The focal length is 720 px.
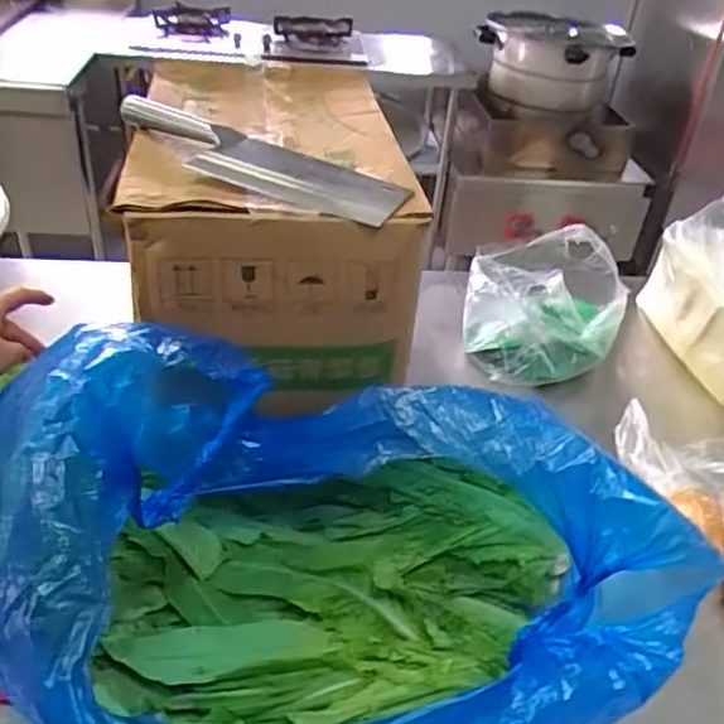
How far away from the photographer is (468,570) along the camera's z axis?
63.6cm

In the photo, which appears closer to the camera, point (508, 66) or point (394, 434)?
point (394, 434)

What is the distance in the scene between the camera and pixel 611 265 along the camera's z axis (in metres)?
1.111

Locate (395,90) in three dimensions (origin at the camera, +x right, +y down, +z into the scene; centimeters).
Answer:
(11.8, -96.3, 253.9)

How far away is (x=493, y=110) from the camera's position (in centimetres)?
257.1

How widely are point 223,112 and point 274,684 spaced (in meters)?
0.665

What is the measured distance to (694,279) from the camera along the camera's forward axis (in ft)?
3.540

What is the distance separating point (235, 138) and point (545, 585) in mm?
533

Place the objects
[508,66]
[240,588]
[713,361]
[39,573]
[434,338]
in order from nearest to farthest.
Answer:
[39,573] < [240,588] < [713,361] < [434,338] < [508,66]

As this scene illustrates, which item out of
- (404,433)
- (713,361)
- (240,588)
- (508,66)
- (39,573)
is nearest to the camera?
(39,573)

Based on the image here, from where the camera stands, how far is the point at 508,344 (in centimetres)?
101.0

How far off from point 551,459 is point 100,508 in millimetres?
303

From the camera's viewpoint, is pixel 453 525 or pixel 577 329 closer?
pixel 453 525

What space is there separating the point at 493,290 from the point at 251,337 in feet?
1.505

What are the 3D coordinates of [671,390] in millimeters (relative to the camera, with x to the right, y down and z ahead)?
(462, 42, 1069)

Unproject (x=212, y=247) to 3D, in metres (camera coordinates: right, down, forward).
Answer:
(-0.129, -0.099, 0.621)

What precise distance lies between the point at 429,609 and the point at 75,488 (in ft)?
1.130

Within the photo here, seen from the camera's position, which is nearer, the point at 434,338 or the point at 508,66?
the point at 434,338

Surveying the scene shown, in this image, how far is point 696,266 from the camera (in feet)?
3.547

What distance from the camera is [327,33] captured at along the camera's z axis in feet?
8.146

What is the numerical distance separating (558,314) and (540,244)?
14.2cm

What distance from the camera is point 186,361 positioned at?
489mm

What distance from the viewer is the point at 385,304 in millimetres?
657
